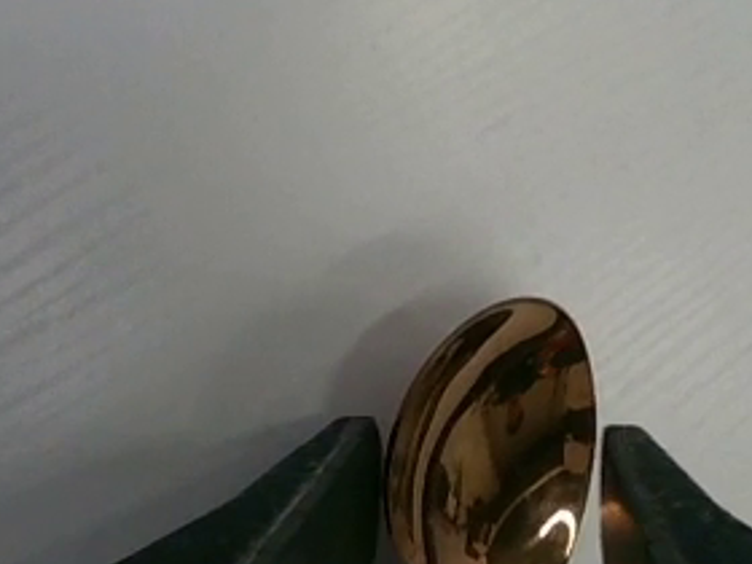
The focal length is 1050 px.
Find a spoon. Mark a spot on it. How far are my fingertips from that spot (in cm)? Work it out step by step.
Where the fingertips would meet: at (487, 446), depth ≈ 14.9 cm
Spoon: at (492, 444), depth ≈ 13.3 cm
Forward = object depth − fingertip depth = 13.3 − 14.9 = -1.6 cm
Right of the fingertips ≈ 0.1 cm
Down from the fingertips ≈ -0.2 cm
Straight-line distance = √(forward² + right² + down²) = √((-1.6)² + 0.1² + (-0.2)²) = 1.6 cm
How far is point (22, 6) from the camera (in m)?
0.124
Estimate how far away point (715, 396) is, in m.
0.185
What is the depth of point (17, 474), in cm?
12.3
